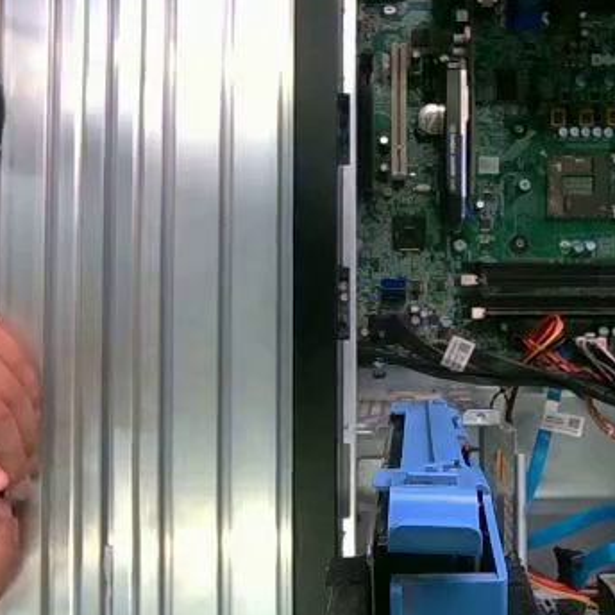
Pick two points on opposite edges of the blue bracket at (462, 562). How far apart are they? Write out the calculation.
Actual size ~ 2.2 cm
Edges: (387, 564), (505, 561)
Size in pixels = sqrt((505 - 387)**2 + (564 - 561)**2) = 118 px
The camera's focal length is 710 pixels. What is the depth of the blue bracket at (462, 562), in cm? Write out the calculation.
Depth = focal length * actual size / size in pixels = 710 * 2.2 / 118 = 13.2 cm
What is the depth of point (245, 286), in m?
0.48
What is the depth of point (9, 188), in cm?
47.9
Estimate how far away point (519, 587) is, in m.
0.14
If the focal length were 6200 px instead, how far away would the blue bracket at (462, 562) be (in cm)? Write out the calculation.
Depth = focal length * actual size / size in pixels = 6200 * 2.2 / 118 = 115.6 cm
